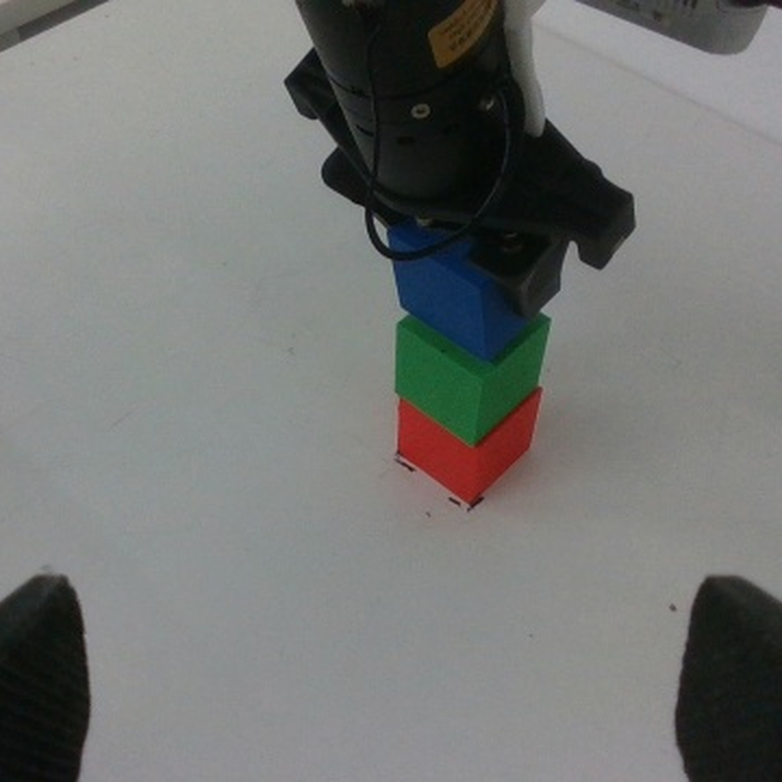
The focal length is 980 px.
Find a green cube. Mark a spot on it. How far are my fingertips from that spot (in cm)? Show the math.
Where the fingertips would meet: at (376, 660), depth ≈ 11.9 cm
Green cube: at (463, 389), depth ≈ 43.3 cm
Forward = object depth − fingertip depth = 43.3 − 11.9 = 31.4 cm
Right of the fingertips ≈ 5.8 cm
Down from the fingertips ≈ -3.5 cm
Total distance = √(forward² + right² + down²) = √(31.4² + 5.8² + (-3.5)²) = 32.1 cm
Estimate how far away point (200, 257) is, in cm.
61.1
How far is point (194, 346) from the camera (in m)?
0.566
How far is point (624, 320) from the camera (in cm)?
57.6
